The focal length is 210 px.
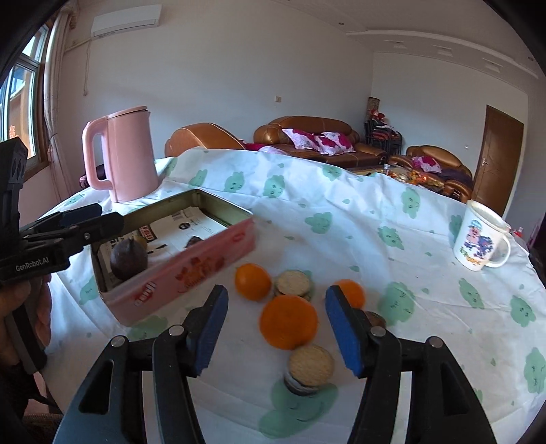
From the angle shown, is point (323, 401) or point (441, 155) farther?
point (441, 155)

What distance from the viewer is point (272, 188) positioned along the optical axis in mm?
419

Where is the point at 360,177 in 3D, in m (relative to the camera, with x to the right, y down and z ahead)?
(0.168, -0.114, 0.382)

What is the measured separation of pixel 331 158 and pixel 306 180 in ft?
7.24

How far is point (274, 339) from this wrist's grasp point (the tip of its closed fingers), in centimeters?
4.6

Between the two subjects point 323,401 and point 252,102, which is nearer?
point 323,401

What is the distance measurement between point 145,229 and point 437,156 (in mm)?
4029

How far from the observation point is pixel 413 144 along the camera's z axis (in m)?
3.21

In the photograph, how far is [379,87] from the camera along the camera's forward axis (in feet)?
10.75

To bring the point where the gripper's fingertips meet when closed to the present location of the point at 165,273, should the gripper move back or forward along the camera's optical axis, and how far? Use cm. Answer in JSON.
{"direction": "forward", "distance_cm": 4.8}

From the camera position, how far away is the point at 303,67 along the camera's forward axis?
2446 millimetres

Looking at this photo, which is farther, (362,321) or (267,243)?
(267,243)

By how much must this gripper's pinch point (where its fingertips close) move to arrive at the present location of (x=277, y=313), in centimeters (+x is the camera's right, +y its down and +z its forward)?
(0.0, 2.3, 2.4)

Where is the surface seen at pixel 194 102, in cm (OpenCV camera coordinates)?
(-94.5, -154.1, 194.6)

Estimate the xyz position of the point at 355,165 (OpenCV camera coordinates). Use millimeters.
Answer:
(1088, -948, 2607)

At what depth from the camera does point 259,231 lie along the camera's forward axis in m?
0.31

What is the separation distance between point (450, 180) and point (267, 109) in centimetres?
288.2

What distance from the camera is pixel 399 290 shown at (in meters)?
0.20

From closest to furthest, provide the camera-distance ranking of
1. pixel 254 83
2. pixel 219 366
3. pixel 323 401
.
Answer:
pixel 323 401, pixel 219 366, pixel 254 83

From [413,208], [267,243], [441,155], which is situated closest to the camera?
[267,243]

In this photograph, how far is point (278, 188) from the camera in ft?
1.36

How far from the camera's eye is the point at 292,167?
0.43m

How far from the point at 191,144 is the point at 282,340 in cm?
147.7

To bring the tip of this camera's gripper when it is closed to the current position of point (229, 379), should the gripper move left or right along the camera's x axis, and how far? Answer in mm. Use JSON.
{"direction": "left", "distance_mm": 37}

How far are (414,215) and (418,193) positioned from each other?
5.0cm

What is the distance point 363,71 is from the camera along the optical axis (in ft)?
10.15

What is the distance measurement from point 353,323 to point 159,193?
444mm
